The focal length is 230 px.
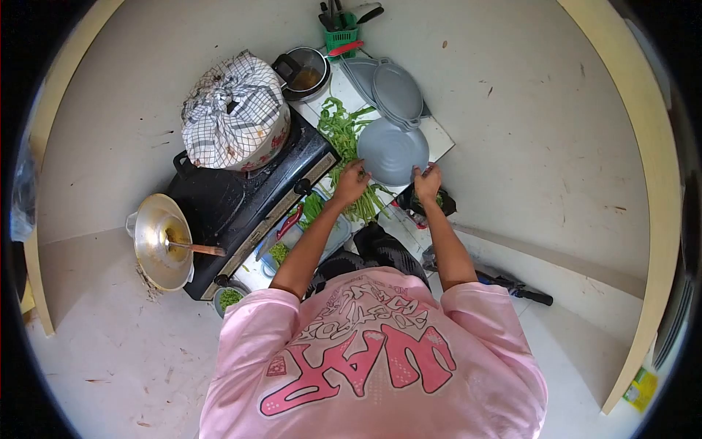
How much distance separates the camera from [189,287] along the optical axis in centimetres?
62.2

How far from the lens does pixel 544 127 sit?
0.320 meters

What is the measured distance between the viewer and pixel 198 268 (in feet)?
1.988

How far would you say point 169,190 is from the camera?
0.567 m

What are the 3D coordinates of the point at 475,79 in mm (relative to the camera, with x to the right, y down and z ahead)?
(283, -352, 392)

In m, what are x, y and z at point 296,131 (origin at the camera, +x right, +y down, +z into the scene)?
(-0.162, -0.264, 0.561)

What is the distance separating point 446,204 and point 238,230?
972 mm

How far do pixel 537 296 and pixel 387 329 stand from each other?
87.8 cm

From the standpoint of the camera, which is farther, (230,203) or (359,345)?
(230,203)

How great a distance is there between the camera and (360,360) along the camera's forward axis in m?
0.227

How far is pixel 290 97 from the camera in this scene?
24.17 inches

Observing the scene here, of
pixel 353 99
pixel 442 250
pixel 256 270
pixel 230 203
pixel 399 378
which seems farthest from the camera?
pixel 256 270

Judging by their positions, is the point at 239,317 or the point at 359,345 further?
the point at 239,317

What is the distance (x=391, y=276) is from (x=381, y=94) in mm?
532

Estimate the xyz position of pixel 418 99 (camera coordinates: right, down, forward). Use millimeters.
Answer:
(189, -388, 585)

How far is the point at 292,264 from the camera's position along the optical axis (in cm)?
41.1

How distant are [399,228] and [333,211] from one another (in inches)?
43.56

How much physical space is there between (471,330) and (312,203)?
56.0cm

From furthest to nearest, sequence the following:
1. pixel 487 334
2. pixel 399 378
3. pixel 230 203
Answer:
1. pixel 230 203
2. pixel 487 334
3. pixel 399 378

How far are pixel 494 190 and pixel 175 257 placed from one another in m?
1.114

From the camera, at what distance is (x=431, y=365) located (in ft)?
0.748

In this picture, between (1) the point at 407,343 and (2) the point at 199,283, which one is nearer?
(1) the point at 407,343

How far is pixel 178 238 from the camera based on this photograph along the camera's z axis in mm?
572
